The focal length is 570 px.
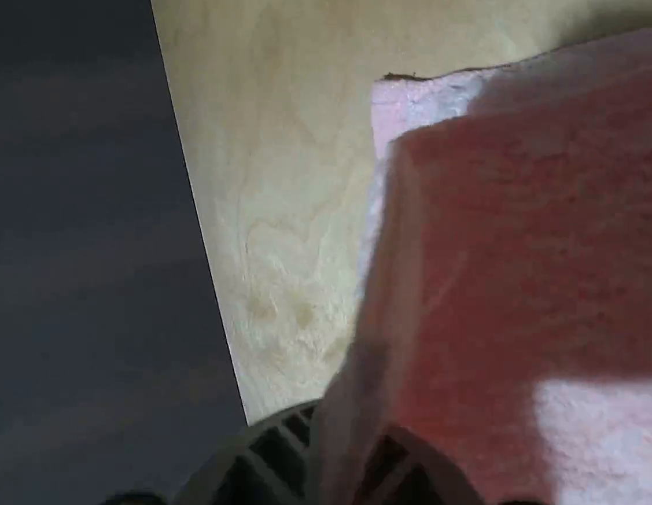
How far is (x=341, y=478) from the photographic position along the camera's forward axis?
0.297 ft

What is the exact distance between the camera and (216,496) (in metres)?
0.085

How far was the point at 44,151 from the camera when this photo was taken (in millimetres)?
739

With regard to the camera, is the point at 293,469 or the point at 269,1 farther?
the point at 269,1

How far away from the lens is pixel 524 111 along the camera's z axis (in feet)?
0.380

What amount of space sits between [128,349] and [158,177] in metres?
0.263

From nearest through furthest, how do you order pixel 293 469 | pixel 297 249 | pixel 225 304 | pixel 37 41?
1. pixel 293 469
2. pixel 297 249
3. pixel 225 304
4. pixel 37 41

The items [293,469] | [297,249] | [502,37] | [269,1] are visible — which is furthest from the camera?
[297,249]

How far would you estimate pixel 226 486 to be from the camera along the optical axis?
8.9 cm

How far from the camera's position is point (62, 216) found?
76.2 centimetres

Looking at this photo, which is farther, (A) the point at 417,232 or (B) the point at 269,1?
(B) the point at 269,1

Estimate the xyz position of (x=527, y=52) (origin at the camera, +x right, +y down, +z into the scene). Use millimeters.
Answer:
(45, -45, 123)

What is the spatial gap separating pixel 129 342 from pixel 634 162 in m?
0.834

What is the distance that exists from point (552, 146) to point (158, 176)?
2.576 feet

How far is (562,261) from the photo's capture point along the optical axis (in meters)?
0.111

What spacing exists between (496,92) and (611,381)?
2.68 inches

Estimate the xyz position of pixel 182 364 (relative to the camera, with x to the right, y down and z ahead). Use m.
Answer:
(-0.228, 0.179, 0.888)

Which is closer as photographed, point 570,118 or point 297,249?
point 570,118

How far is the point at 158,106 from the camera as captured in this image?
2.674 feet

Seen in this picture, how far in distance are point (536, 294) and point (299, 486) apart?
63 mm

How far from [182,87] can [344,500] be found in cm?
26.4

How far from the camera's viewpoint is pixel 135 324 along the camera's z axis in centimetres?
83.8

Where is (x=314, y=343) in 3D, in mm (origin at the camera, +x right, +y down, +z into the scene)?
(-5, 41, 251)
